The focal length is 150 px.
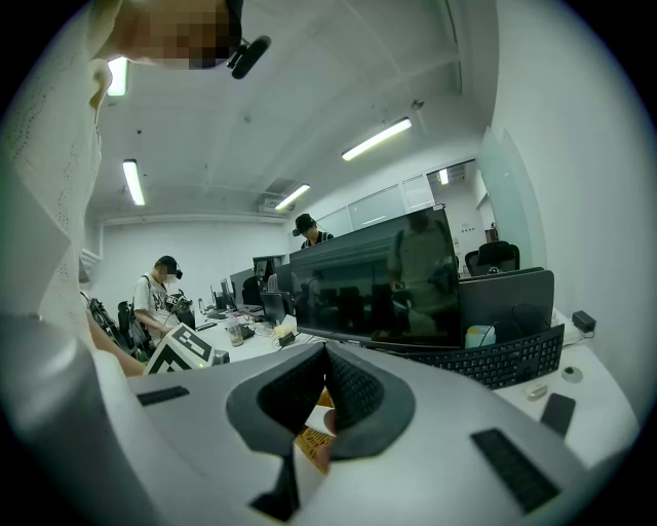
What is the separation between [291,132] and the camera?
2216mm

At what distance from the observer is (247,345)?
805mm

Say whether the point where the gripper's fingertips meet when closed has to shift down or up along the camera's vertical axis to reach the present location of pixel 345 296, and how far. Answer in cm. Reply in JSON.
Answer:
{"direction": "down", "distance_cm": 5.5}

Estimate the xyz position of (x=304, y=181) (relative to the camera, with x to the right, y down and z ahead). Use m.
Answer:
(-0.648, -2.209, 3.848)

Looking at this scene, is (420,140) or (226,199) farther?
(226,199)

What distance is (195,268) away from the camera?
2.975 metres

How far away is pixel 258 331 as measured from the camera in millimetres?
1014

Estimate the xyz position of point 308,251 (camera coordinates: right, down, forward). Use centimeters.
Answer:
(-8.0, -5.0, 61.4)

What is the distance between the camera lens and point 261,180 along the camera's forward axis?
335.5 cm

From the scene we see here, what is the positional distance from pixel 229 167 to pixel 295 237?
2.476 metres

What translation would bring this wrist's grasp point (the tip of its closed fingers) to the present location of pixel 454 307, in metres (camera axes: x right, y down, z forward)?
(0.301, 0.050, 0.191)

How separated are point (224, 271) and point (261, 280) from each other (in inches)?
44.77

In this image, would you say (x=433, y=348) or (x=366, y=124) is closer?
(x=433, y=348)

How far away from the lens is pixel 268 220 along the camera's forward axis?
4.253m

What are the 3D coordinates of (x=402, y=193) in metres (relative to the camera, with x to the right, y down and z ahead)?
(1.327, -1.250, 2.477)

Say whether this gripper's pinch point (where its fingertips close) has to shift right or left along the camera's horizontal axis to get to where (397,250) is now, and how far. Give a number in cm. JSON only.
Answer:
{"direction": "right", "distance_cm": 19.0}

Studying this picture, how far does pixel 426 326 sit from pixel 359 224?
9.673 feet

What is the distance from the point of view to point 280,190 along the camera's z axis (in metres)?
4.012

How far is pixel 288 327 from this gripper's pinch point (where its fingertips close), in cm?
86.6

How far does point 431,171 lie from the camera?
6.904ft

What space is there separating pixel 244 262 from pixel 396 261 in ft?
13.958

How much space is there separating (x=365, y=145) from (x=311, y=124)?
109.6 cm

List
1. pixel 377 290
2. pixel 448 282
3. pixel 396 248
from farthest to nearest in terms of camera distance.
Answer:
pixel 377 290
pixel 396 248
pixel 448 282

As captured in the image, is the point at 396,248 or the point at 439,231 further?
the point at 396,248

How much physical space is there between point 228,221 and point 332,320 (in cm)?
434.3

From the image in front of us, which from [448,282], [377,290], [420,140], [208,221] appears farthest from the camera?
[208,221]

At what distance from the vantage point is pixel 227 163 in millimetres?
2452
